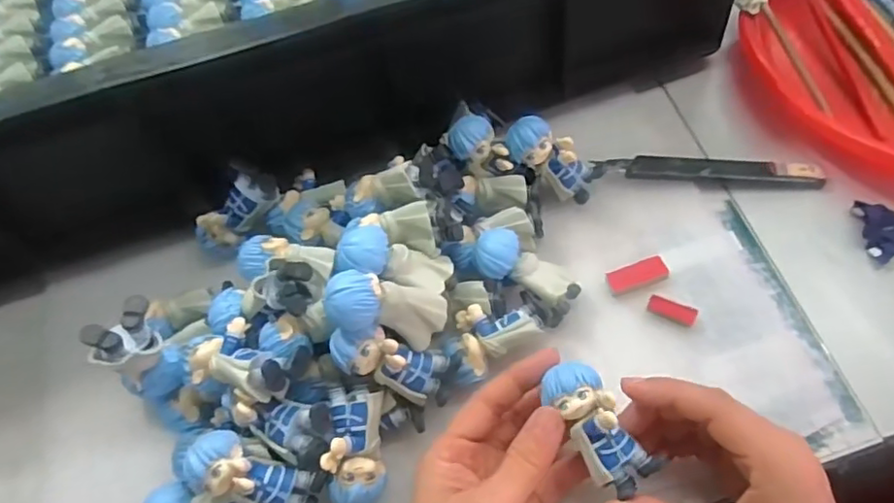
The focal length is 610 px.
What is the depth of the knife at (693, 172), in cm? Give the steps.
Edges: (590, 166), (827, 178)
Real size across the view ≈ 14.9 cm
Size in the image = √((827 − 590)² + (178 − 166)²) = 237 px
Distance = focal length × real size ÷ size in the image = 610 × 14.9 ÷ 237 = 38.4 cm
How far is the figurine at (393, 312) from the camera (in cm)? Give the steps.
Edges: (323, 298), (447, 320)
Real size across the view ≈ 5.9 cm
Size in the image = √((447 − 323)² + (320 − 298)²) = 126 px
Distance = focal length × real size ÷ size in the image = 610 × 5.9 ÷ 126 = 28.6 cm
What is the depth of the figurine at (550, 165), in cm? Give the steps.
Edges: (507, 129), (589, 193)
Real size across the view ≈ 6.2 cm
Size in the image = √((589 − 507)² + (193 − 129)²) = 104 px
Distance = focal length × real size ÷ size in the image = 610 × 6.2 ÷ 104 = 36.4 cm
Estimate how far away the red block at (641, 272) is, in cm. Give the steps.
Edges: (608, 287), (667, 265)
Real size across the view ≈ 3.7 cm
Size in the image = √((667 − 608)² + (287 − 265)²) = 63 px
Distance = focal length × real size ÷ size in the image = 610 × 3.7 ÷ 63 = 35.8 cm
